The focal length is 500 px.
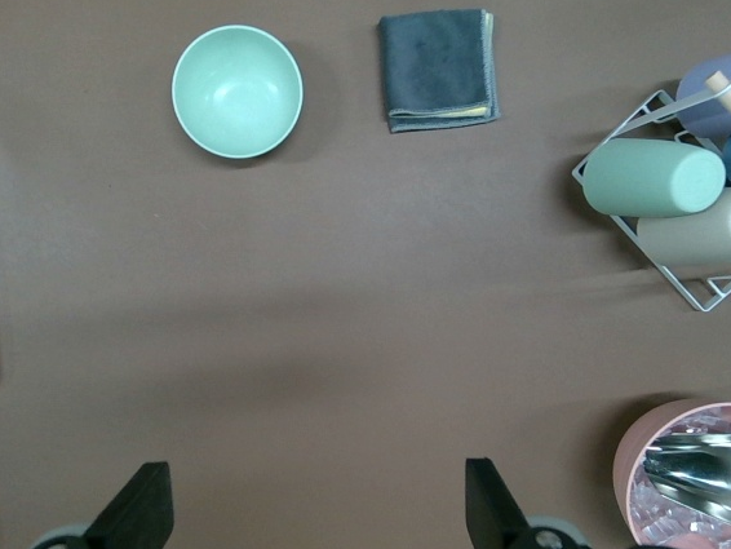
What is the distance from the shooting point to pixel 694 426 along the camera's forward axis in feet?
1.86

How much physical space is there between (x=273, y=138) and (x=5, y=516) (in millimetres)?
567

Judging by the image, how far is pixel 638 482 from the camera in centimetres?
55.8

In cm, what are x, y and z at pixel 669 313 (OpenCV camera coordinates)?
(35.9, 4.6, 59.3)

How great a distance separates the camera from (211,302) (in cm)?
58.4

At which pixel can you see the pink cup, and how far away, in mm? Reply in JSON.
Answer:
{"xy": [630, 468], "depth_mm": 517}

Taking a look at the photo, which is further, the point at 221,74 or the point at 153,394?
the point at 153,394

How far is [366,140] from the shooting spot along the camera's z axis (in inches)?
22.64

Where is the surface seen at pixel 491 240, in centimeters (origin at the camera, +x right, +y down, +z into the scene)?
(14.6, -3.9, 58.5)

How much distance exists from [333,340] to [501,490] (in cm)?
46.8

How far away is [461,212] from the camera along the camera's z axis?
0.58 m

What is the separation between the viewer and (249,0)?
1.846ft

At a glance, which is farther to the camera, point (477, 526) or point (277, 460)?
point (277, 460)

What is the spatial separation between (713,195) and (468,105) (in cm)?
25.5

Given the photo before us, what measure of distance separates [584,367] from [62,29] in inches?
28.38

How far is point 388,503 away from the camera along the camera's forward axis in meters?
0.60

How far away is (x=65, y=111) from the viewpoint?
1.861 feet
